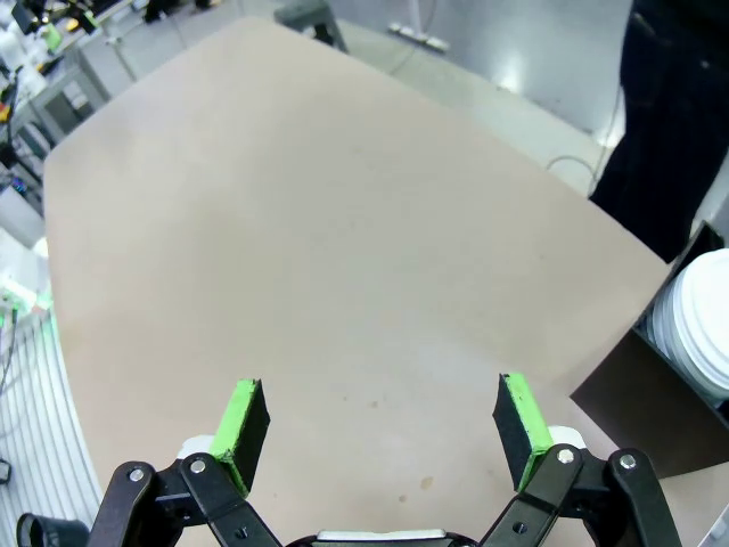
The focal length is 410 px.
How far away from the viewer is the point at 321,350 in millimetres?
376

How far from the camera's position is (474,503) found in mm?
284

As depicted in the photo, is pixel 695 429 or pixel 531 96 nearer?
pixel 695 429

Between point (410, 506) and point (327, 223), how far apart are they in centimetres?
29.5

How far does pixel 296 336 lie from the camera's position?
0.387m

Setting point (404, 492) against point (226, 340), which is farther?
point (226, 340)

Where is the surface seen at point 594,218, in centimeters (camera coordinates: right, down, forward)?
(24.2, -6.8, 39.0)

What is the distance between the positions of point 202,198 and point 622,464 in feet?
1.765

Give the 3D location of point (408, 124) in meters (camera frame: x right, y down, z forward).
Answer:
(0.057, -0.204, 0.510)

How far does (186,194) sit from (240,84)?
259 millimetres

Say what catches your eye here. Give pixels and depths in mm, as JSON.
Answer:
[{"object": "box", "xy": [638, 393], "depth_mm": 216}]

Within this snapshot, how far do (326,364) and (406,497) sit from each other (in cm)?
13.7

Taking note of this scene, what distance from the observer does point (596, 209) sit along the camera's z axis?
0.394 m

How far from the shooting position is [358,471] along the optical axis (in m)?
0.315

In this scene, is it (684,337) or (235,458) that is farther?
(684,337)

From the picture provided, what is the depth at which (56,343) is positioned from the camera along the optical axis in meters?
0.638

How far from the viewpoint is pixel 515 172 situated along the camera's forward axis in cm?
43.7

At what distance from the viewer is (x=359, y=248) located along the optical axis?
1.392 feet
